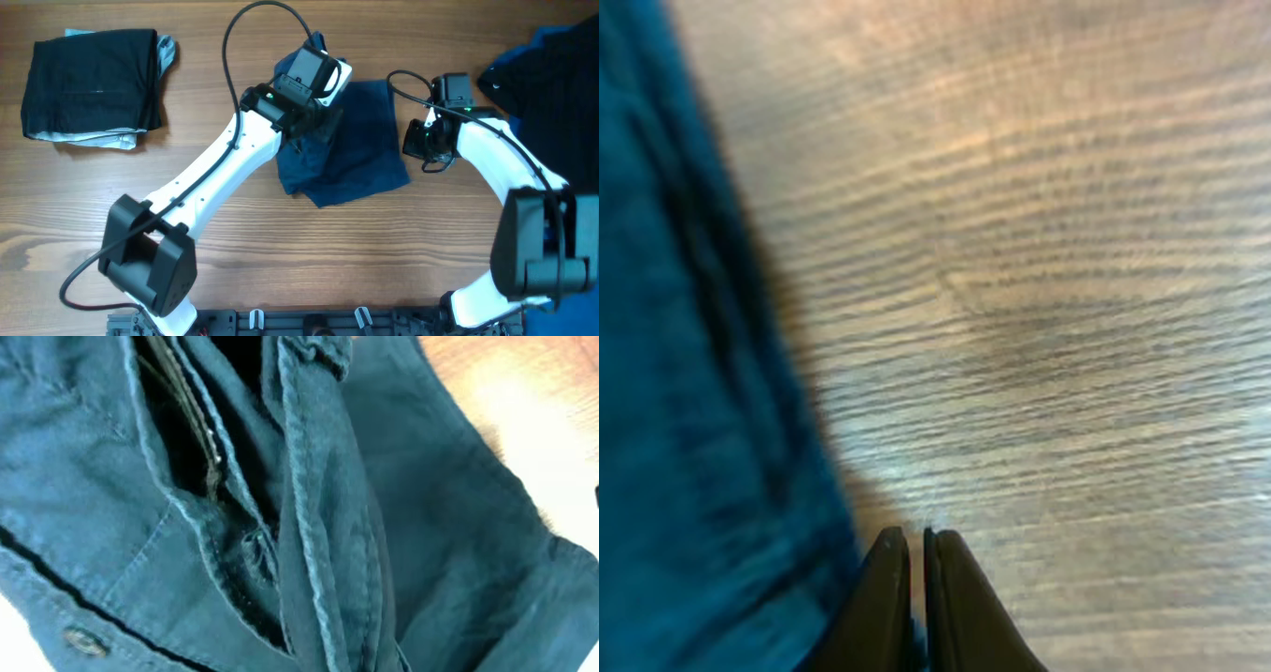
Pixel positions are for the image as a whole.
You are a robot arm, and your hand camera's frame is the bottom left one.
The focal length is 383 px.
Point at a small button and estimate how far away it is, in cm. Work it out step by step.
Position in the image: (85, 642)
Opposite edges: (65, 629), (108, 655)
Apparent span = sqrt((108 - 65)**2 + (655 - 629)**2) = 50 px
Physical span ~ 2.7 cm
Distance from the camera = focal length * physical span / apparent span = 383 * 2.7 / 50 = 20.7 cm
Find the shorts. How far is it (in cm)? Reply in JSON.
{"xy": [209, 512], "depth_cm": 21.8}
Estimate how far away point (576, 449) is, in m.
0.276
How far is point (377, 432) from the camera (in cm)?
25.7
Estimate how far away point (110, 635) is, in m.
0.206
